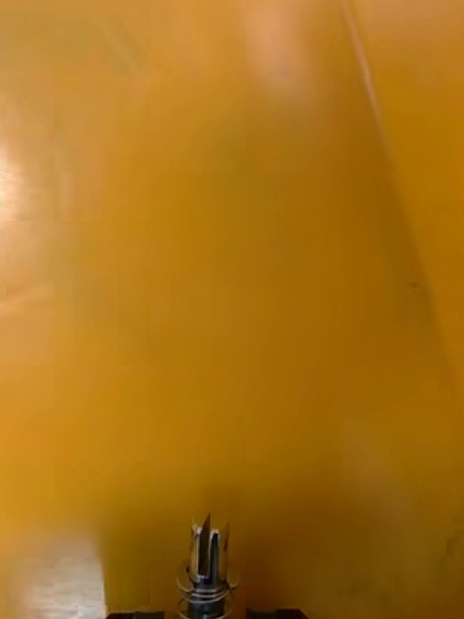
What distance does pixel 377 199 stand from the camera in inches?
3.67

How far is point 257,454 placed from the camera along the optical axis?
0.326 ft

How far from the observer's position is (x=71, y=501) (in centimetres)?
9.7

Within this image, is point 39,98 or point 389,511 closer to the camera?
point 39,98

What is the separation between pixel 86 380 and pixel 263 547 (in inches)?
1.73

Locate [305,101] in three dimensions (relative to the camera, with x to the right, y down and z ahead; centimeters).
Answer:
(1.1, -3.0, 8.9)

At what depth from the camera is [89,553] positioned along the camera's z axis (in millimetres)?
99

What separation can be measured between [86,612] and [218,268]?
0.217 ft

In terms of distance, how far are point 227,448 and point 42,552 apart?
1.46 inches

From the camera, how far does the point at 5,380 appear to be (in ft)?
0.299

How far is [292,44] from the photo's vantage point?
3.42 inches

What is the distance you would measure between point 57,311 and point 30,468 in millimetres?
27

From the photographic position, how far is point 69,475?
0.314 ft

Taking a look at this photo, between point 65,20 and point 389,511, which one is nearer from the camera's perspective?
point 65,20

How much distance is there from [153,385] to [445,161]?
2.25 inches

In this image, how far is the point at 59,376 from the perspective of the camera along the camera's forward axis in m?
0.092

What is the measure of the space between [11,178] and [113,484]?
0.051m

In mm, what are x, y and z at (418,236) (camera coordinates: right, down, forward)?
(29, -11, 95)

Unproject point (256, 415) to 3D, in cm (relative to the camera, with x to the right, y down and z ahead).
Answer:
(0.4, 1.8, 9.8)

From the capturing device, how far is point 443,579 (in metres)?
0.110
